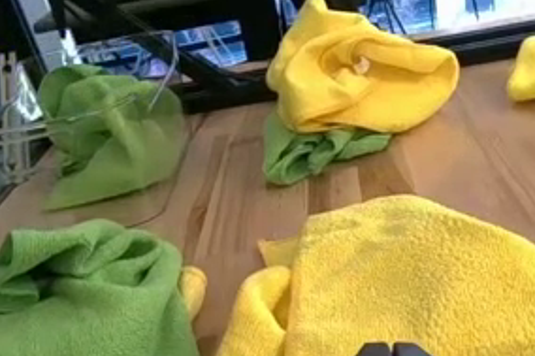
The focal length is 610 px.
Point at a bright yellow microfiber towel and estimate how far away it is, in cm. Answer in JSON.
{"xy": [355, 76], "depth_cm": 55.3}
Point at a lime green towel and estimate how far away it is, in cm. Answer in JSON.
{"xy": [300, 153], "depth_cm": 54.6}
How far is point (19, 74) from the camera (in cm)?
67.7
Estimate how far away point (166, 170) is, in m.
0.592
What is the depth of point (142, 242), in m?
0.408
